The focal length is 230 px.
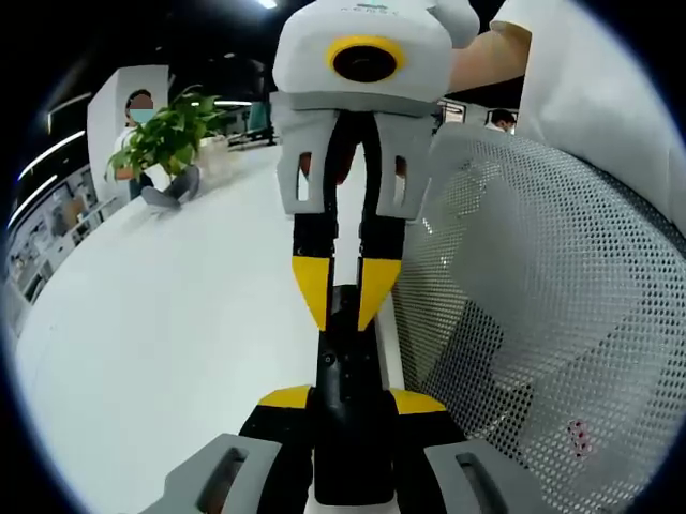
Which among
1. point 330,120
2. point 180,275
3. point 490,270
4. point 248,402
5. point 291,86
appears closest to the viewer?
point 291,86

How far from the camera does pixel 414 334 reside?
0.587 feet

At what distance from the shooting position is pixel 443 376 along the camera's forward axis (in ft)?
0.484

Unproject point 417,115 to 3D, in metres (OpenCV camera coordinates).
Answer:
(0.031, -0.081, 0.090)

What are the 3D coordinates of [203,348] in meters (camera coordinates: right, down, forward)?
(-0.120, 0.057, 0.142)

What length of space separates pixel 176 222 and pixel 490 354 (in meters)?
0.519

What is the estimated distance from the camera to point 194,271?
0.217 meters

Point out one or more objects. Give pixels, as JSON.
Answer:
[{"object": "leafy green plant", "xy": [172, 133]}, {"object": "white mesh basket", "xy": [548, 321]}, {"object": "broad white table", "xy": [161, 343]}, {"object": "seated person", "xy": [145, 118]}]

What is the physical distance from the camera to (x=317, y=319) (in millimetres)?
123

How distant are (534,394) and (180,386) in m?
0.238

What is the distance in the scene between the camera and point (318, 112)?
0.089 metres

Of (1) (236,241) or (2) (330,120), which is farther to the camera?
(1) (236,241)

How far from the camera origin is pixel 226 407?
11.0 centimetres

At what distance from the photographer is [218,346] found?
0.145 metres

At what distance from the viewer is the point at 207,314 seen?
170mm

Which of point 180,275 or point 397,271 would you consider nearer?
point 397,271

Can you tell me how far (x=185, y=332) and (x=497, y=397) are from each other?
0.245 metres
